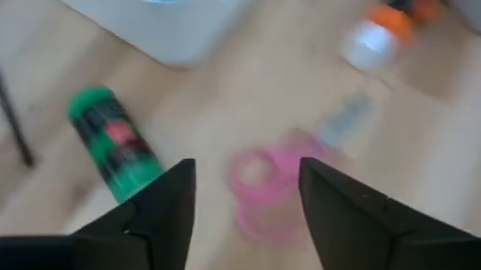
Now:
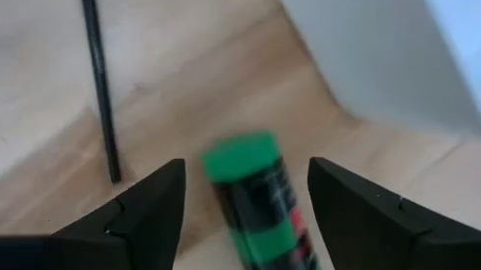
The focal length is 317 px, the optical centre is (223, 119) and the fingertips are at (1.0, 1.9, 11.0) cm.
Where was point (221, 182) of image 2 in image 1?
[76, 119]
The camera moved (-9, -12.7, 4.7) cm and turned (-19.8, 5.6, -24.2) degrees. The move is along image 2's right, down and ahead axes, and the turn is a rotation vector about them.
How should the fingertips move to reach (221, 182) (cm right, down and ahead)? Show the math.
Match in image 1: (76, 119)
Lens distortion: small
With the camera's turn undone = (76, 119) rotated by (19.8, -5.6, 24.2) degrees = (60, -75)
Parallax in y = -75 - 182 = -257 px
Pixels from centre = -75 - 119 = -194 px
Depth = (focal length * move down - pixels from centre * move ahead) / parallax = (317 * (-12.7) - (-194) * 4.7) / (-257) = (-4025.9 - (-911.8)) / (-257) = -3114.1 / (-257) = 12.1 cm
Right of the camera = (x - centre x) * depth / focal length = (221 - 223) * 12.1 / 317 = -0.1 cm
Down from the camera = (y - centre y) * depth / focal length = (182 - 119) * 12.1 / 317 = 2.4 cm
Offset = (right, down, depth) - fingertips = (-0.1, 2.4, 12.1) - (1.0, 1.9, 11.0) = (-1.1, 0.5, 1.1) cm
If I closed now, would that point be between the fingertips? maybe
